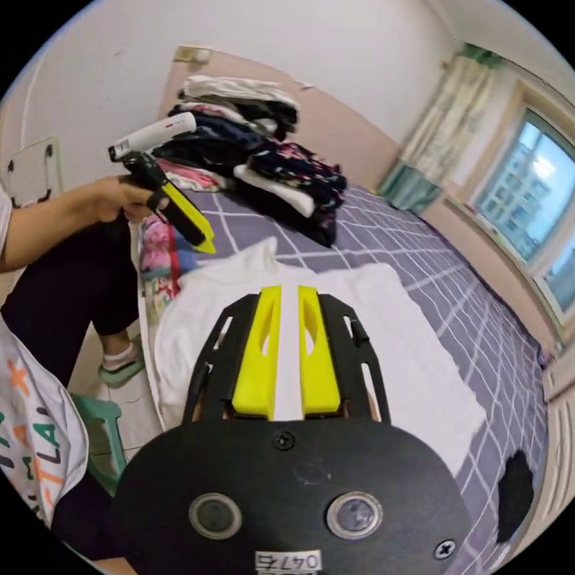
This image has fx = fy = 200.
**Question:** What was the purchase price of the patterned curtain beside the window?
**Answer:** The price of the curtain cannot be determined from the photo.

**Question:** Give me the range from the camera to the point at <260, 224>. Measure in inches.
**Answer:** 33.2 in

**Question:** Is the point at <368, 258> less than 30 in from the camera?
**Answer:** Nope

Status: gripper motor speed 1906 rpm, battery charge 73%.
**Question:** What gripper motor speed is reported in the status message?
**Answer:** The reported gripper motor speed is 1906 rpm.

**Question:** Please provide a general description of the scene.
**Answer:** The photo shows a bedroom in which a white garment is spread on a bed with a grey, white-lined cover, and a pile of folded clothes rests farther back. A person seated at the left holds a black and yellow gripper device, while another gripper with yellow jaws occupies the foreground. A curtain and a window with a view of a building are visible on the right.

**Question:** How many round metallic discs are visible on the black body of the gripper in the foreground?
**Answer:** There are two round metallic discs on the black body of the gripper.

**Question:** What's the distance to the shirt @ <394, 342> from the camera position? Measure in inches.
**Answer:** 25.4 in

